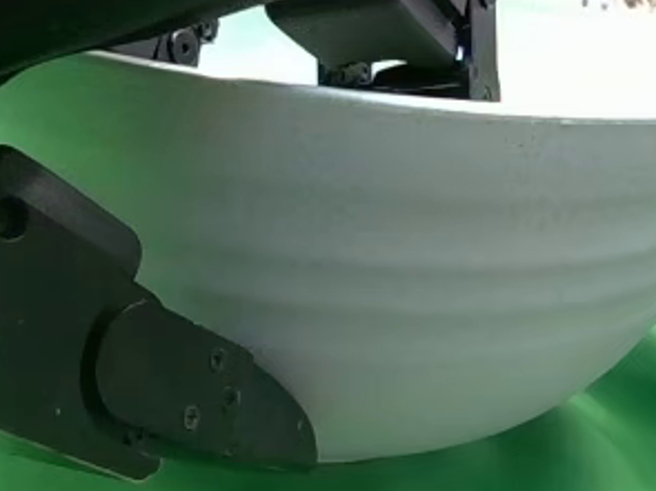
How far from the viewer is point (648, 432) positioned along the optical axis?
0.220 metres

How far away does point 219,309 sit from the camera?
143 mm

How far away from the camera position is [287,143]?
122 millimetres

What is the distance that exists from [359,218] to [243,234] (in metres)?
0.018

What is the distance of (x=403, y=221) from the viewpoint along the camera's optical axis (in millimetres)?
130

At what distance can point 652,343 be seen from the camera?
256 mm

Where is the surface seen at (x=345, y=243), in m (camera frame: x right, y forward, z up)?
(0.003, 0.132, 0.000)

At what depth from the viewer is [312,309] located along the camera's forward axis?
0.141 meters

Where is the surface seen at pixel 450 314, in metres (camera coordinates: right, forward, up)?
(0.020, 0.144, -0.011)

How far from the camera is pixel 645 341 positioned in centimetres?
25.8

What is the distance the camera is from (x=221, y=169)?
127 millimetres

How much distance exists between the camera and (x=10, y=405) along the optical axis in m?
0.096

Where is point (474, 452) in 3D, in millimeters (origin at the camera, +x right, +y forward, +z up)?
(34, 203, -48)
